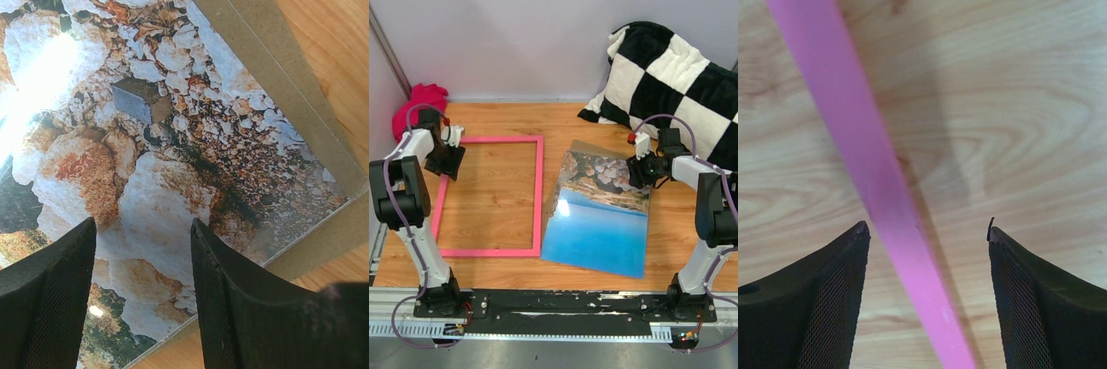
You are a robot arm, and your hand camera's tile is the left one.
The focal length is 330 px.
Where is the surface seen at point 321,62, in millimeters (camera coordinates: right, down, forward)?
(56, -50, 140)

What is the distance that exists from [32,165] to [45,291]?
0.085 m

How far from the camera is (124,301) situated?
0.162 m

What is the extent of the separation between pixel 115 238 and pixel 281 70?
0.104 metres

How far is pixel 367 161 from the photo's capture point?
0.150m

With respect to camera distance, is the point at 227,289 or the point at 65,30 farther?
the point at 65,30

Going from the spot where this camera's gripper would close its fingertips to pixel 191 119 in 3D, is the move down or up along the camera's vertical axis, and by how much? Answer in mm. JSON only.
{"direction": "up", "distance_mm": 47}

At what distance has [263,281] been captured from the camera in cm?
8.1

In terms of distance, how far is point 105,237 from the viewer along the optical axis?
15.4 cm

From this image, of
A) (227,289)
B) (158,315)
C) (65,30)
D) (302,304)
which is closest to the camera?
(302,304)

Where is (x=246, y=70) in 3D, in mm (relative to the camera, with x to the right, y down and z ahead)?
(25, -47, 139)

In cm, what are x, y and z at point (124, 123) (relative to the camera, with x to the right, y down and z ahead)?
(-2.7, -2.7, 14.3)

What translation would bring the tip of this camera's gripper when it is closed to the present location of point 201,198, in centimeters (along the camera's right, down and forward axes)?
(2.6, -1.3, 0.3)

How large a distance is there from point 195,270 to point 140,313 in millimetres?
56

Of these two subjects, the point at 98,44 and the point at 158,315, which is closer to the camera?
the point at 98,44

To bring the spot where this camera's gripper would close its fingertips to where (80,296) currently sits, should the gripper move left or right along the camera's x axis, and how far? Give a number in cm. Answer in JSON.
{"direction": "left", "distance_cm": 1.8}

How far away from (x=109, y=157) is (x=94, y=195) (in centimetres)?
1.9

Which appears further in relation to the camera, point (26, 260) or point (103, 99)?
point (103, 99)

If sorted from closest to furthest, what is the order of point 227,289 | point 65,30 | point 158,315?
point 227,289
point 65,30
point 158,315

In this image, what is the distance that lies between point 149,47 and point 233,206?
78 mm

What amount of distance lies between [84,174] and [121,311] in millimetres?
71

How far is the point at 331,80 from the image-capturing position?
142 millimetres

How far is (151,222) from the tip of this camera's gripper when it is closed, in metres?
0.006

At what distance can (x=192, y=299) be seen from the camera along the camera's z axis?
0.162 m

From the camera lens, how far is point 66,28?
0.134m

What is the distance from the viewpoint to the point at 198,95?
0.141m

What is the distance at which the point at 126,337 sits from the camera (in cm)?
16.7
